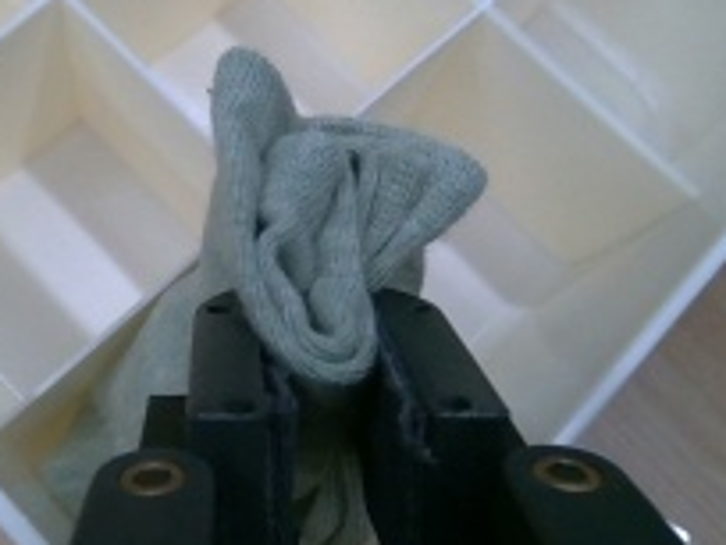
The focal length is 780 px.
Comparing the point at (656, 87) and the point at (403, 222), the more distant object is the point at (656, 87).
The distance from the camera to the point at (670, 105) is 22.2 cm.
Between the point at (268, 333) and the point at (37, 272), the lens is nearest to the point at (268, 333).
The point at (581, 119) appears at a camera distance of 16.8 cm.
